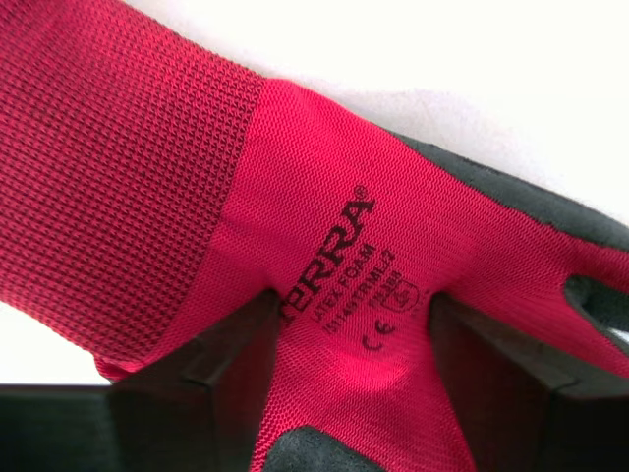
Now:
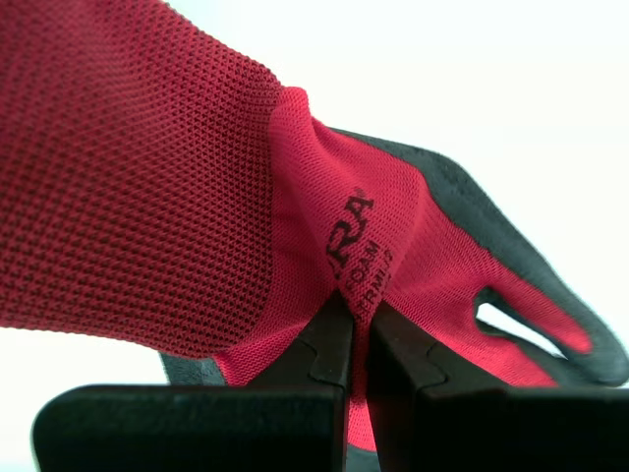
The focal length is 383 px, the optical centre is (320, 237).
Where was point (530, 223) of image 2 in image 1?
out of view
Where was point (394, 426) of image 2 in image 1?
on the gripper
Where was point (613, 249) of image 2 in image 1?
out of view
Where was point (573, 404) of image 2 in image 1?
on the gripper
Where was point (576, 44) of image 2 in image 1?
out of view
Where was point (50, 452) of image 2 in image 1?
on the gripper
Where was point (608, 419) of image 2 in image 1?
on the gripper
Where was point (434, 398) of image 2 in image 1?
on the gripper
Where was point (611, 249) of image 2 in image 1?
out of view
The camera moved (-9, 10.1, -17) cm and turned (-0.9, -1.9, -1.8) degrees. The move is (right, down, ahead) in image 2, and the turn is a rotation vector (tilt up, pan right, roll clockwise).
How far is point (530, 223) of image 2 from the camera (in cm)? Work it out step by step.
Same point in image 1: out of view, so can't triangulate
Estimated depth: about 27.5 cm
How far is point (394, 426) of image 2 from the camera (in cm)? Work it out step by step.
Same point in image 1: it moves with the camera, so can't triangulate
Estimated depth: about 6.9 cm
